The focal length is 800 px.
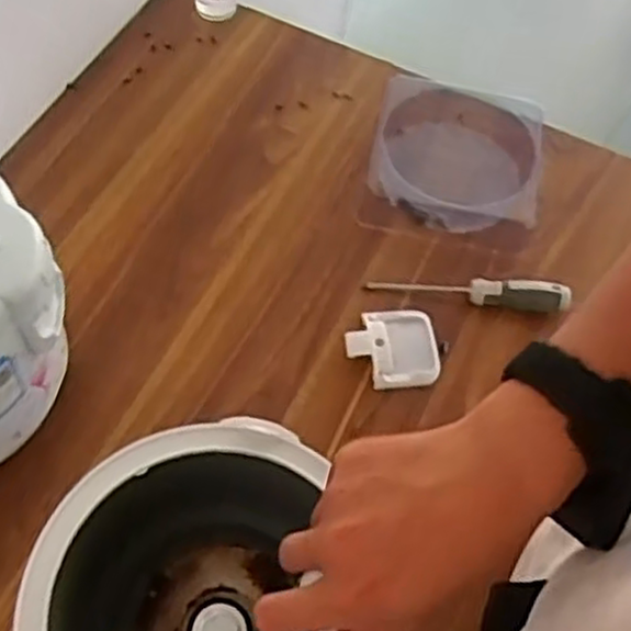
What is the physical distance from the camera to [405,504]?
0.367 meters

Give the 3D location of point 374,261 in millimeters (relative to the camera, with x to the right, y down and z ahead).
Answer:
(58, -53, 789)

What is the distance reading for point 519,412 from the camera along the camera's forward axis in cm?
36.3

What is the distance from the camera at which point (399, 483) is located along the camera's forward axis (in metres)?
0.371

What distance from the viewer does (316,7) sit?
1980mm

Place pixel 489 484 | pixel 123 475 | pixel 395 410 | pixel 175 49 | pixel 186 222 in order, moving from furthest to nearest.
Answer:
pixel 175 49, pixel 186 222, pixel 395 410, pixel 123 475, pixel 489 484

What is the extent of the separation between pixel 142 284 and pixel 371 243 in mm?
227

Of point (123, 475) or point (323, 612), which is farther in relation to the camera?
point (123, 475)

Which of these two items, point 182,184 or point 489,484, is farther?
point 182,184

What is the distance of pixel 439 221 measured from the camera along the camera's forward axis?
2.615ft

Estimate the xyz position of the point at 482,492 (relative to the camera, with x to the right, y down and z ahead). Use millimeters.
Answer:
(73, 77, 364)

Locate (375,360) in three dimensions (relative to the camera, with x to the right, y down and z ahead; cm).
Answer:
(5.2, 3.8, 70.3)

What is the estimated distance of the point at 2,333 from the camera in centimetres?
51.3

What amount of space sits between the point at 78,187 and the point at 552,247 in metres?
0.478

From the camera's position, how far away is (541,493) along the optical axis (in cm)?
36.2

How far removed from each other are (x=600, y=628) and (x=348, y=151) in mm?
589

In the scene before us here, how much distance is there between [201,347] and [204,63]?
1.201ft

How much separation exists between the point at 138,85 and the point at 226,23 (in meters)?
0.144

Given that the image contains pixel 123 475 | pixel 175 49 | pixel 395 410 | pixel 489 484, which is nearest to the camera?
pixel 489 484

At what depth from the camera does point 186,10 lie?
0.954 metres

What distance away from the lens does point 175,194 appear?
2.624 ft

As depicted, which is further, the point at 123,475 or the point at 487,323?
the point at 487,323

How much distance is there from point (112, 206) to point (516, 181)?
40.5cm
